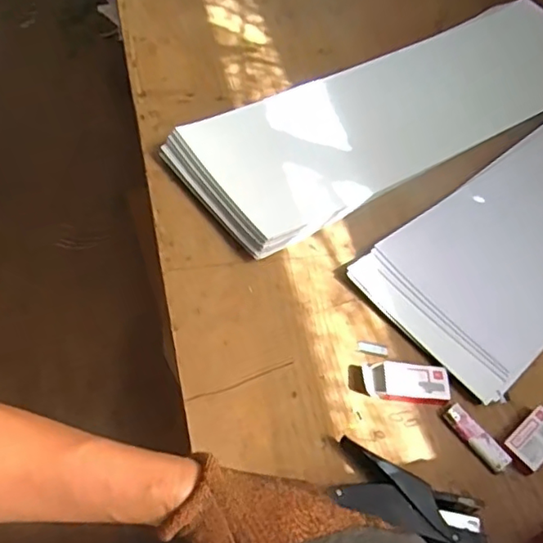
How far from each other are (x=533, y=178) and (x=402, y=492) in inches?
20.09

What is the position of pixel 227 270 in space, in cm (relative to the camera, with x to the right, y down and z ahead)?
(-5.3, -0.1, 68.9)

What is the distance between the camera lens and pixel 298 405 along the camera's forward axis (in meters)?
0.60

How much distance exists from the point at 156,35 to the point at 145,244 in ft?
3.05

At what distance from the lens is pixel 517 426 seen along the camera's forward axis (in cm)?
61.6

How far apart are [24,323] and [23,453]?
60.84 inches

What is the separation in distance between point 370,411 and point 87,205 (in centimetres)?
149.7

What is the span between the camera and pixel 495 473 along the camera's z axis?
1.921ft

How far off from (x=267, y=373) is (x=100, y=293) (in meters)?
1.28

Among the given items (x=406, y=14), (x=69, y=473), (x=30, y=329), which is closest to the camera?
(x=69, y=473)

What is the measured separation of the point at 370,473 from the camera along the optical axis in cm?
56.1

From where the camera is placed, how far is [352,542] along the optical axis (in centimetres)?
34.0

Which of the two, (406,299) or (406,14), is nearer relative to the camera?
(406,299)

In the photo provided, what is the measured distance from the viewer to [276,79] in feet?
3.00

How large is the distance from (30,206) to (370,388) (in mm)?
1562

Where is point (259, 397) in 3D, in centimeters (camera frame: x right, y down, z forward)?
(-1.3, 13.2, 59.8)

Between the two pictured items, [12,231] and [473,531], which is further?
[12,231]

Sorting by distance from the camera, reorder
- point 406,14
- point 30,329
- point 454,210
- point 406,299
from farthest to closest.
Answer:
1. point 30,329
2. point 406,14
3. point 454,210
4. point 406,299

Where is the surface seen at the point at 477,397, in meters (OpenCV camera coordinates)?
(0.221, 0.137, 0.630)

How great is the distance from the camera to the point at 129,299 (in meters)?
1.76

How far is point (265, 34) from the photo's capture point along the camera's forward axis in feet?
3.20

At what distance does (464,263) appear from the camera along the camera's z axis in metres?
0.77

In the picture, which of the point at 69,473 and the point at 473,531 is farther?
the point at 473,531
